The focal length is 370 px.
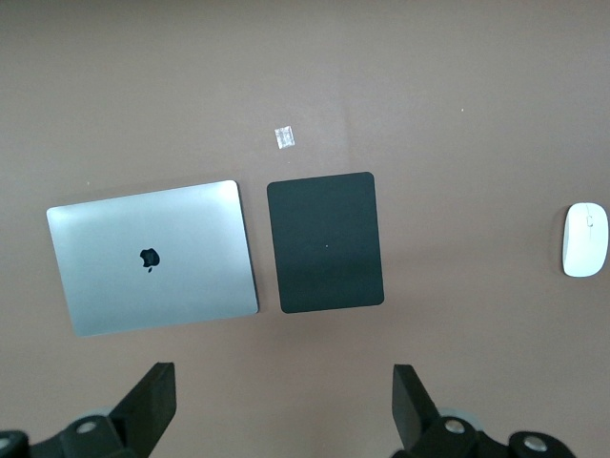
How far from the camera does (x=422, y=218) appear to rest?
56.5 cm

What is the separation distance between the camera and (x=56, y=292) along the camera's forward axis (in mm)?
595

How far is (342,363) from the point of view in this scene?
597 mm

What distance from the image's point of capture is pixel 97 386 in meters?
0.614

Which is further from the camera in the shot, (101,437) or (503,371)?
(503,371)

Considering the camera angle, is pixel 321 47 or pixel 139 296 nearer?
pixel 321 47

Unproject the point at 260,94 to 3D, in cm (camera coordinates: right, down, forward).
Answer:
(-7.0, -20.5, 54.7)

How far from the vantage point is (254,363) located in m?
0.601

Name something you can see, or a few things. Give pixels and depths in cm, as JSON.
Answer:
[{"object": "small pale tag", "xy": [283, 138], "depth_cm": 55.5}]

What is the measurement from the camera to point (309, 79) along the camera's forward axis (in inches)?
21.37

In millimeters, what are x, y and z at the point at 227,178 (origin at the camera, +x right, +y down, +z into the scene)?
(-123, -83, 564)

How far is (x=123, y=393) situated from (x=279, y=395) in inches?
10.35

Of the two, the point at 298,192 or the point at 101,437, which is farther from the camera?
the point at 298,192

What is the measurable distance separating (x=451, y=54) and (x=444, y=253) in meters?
0.293

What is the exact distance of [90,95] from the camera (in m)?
0.554

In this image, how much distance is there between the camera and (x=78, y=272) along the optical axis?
0.579 metres

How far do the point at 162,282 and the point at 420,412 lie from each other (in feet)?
1.748

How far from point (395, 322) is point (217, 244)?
30.4 centimetres
